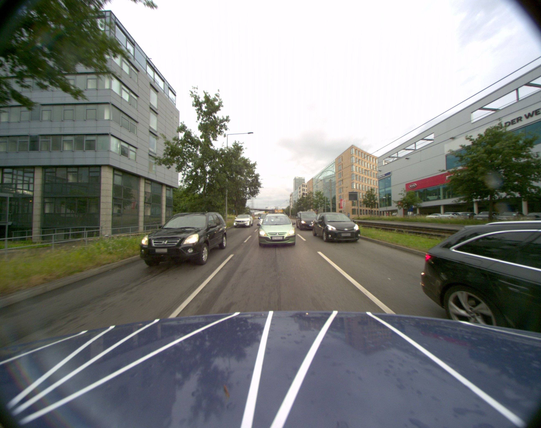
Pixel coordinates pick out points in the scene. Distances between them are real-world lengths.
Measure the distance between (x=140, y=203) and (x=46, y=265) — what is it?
899 inches

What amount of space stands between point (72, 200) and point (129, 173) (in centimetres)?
785

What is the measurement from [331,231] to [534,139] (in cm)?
2642

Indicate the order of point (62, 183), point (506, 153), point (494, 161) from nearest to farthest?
point (506, 153)
point (494, 161)
point (62, 183)

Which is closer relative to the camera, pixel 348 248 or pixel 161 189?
pixel 348 248

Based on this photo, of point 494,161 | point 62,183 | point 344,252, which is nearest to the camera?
point 344,252

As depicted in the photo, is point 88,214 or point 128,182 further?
point 128,182

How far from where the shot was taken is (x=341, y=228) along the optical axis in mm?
9055

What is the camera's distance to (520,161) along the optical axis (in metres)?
21.1

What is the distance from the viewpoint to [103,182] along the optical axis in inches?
810

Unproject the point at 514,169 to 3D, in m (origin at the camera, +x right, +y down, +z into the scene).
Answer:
(24.74, -4.70, 19.33)

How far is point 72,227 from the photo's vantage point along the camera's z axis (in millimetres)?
20691

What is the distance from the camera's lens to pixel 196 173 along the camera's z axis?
17387mm

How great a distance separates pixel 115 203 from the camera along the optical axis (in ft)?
71.3

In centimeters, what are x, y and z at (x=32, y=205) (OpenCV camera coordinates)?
(-2606, -110, 2069)

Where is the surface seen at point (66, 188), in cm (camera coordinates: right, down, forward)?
(-2251, -305, 2084)

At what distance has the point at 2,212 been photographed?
2287 cm

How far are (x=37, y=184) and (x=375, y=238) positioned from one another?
33413mm

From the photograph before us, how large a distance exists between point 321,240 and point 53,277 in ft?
33.9

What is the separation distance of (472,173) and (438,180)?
2074 cm

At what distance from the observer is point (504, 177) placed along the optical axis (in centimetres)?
2284

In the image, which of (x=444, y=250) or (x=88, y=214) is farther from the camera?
(x=88, y=214)

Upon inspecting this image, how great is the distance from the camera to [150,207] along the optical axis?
27.7m
